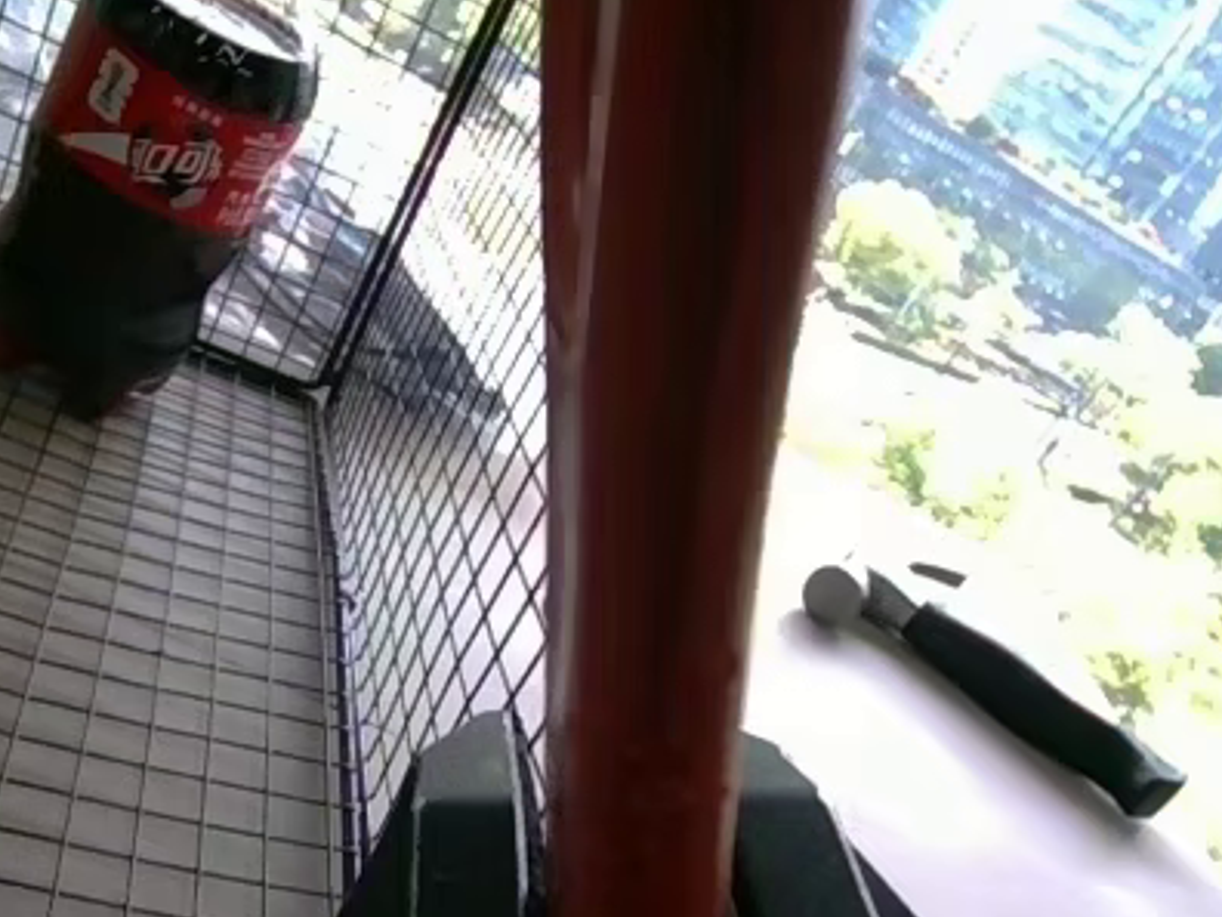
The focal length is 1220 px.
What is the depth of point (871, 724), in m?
0.465
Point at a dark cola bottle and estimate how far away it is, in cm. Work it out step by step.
Position in the image: (180, 91)
Endpoints: (47, 93), (273, 182)
Apparent size = sqrt((273 - 47)^2 + (182 - 93)^2) = 243 px
Actual size: about 5.6 cm
Distance = focal length * actual size / apparent size = 1220 * 5.6 / 243 = 28.1 cm
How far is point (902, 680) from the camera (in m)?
0.517
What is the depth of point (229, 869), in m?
0.233
